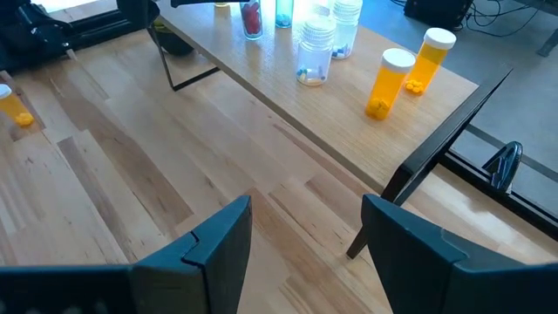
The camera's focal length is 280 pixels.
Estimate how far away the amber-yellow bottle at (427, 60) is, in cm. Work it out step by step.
True size ~ 2.3 cm
Edges: (418, 55), (439, 67)
Size in the image = sqrt((439 - 418)**2 + (67 - 55)**2) = 24 px
Depth = focal length * true size / size in the image = 280 * 2.3 / 24 = 26.8 cm
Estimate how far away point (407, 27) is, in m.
2.387
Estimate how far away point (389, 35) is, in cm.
229.4
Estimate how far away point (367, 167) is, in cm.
23.6
